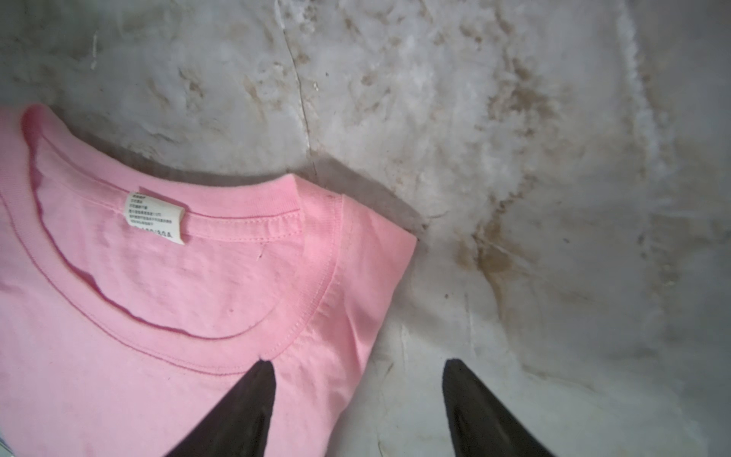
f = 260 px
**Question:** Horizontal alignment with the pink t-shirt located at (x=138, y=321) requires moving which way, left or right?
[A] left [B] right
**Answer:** [A] left

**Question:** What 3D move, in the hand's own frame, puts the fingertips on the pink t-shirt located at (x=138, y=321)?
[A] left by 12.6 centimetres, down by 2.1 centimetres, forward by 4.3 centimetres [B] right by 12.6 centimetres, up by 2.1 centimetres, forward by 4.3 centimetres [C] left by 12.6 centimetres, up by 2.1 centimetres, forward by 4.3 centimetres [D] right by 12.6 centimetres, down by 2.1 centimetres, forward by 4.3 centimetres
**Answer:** [A] left by 12.6 centimetres, down by 2.1 centimetres, forward by 4.3 centimetres

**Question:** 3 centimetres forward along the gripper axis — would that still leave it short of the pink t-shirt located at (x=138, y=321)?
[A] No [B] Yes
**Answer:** [B] Yes

